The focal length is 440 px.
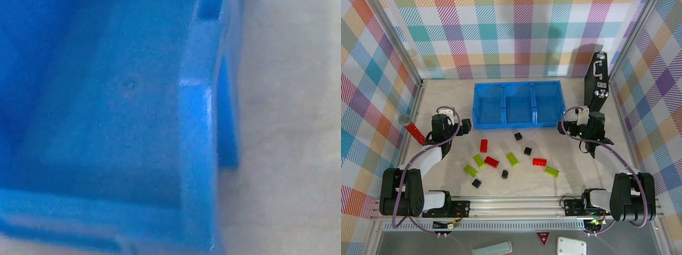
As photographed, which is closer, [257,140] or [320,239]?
[320,239]

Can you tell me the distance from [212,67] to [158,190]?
0.116 metres

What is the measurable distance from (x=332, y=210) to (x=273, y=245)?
0.111ft

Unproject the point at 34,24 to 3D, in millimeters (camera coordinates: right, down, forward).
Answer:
(-89, -68, 283)

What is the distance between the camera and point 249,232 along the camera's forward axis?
219mm

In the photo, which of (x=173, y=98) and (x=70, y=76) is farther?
(x=70, y=76)

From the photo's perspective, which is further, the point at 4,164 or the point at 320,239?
the point at 4,164

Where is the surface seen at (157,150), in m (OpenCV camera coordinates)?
(-0.008, 0.013, 0.250)

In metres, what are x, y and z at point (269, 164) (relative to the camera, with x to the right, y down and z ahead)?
(0.052, 0.020, 0.236)

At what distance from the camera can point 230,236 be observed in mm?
219

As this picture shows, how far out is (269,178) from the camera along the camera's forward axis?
0.232 meters

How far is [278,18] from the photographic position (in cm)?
28.8

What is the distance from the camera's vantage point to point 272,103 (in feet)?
0.838

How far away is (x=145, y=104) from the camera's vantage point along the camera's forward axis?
269 millimetres

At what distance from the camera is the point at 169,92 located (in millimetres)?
271

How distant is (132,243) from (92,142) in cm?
9.9

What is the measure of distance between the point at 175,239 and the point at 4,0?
177 millimetres

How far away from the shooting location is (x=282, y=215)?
220mm

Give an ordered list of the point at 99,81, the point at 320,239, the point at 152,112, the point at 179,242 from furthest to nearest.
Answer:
the point at 99,81
the point at 152,112
the point at 320,239
the point at 179,242

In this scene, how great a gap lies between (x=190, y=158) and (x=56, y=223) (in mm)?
77

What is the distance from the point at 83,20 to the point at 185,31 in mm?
79

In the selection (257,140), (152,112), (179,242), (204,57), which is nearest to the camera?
(204,57)

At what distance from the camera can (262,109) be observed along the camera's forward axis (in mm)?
255
